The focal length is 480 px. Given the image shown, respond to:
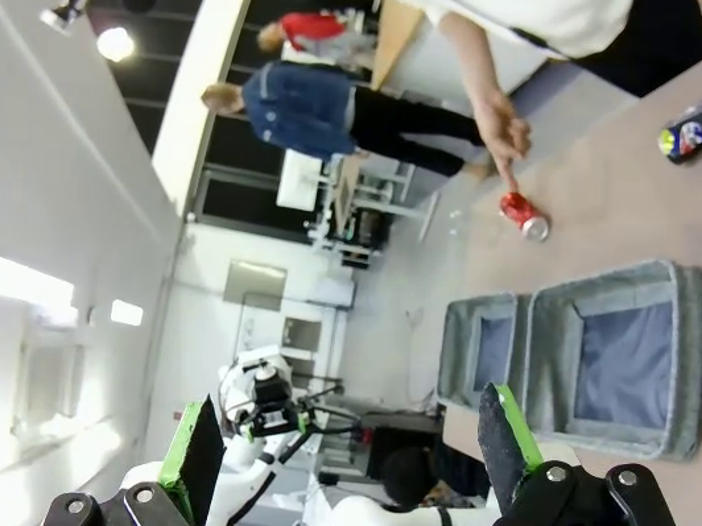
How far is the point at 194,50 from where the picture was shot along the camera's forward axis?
5.22 m

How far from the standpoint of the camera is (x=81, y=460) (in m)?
3.12

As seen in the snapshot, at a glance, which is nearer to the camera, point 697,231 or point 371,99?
point 697,231

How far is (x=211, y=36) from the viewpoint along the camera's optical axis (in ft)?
17.28

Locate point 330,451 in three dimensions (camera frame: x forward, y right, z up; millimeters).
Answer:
(2831, -116, -1155)

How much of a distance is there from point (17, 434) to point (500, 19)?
2824 millimetres

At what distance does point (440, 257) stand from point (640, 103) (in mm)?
3061

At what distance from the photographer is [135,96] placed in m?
5.02

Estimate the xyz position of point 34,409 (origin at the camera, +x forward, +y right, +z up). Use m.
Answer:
(2.380, -1.879, -0.871)

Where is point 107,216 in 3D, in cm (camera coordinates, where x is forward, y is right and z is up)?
(337.3, -184.3, 36.3)

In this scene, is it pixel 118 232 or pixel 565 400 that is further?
pixel 118 232

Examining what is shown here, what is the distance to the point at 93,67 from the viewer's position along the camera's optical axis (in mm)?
2556

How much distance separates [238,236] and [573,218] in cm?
567.0

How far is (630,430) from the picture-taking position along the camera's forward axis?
533 mm

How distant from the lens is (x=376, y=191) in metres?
4.90

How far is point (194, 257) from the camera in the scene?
5939 millimetres

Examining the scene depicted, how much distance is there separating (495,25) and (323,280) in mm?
5724

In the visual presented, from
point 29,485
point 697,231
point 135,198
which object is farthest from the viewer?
point 135,198

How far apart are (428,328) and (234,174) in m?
3.75

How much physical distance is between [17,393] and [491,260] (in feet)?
8.20

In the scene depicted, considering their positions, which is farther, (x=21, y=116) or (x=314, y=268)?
(x=314, y=268)

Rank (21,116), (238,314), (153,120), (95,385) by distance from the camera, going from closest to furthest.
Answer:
(21,116)
(95,385)
(153,120)
(238,314)

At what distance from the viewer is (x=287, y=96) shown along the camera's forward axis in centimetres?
233.7
